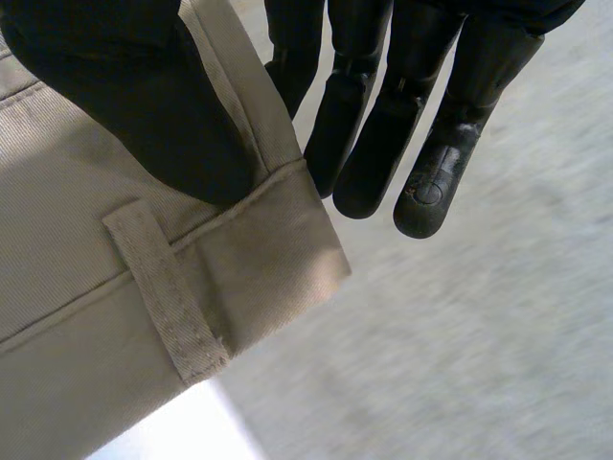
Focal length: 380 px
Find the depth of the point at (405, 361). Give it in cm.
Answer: ~54.0 cm
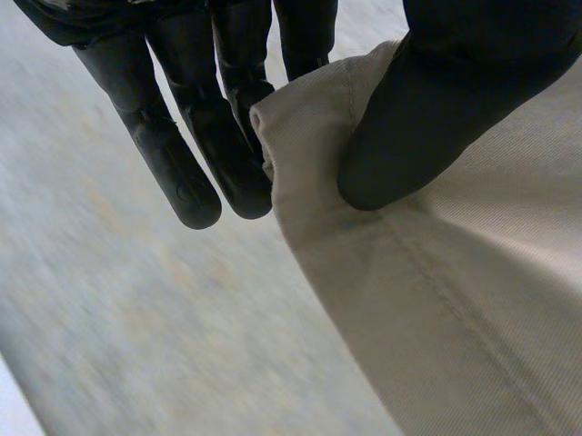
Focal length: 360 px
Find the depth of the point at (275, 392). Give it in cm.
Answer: ~53.5 cm
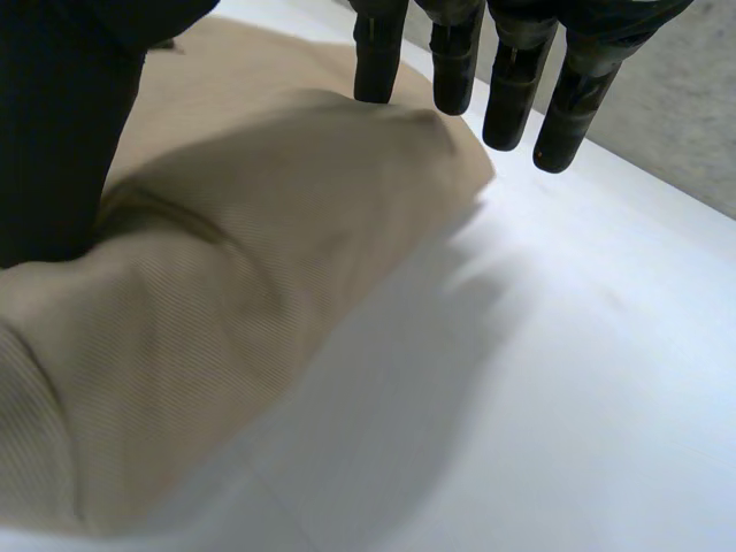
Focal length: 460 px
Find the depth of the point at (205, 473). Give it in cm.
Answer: ~22.0 cm
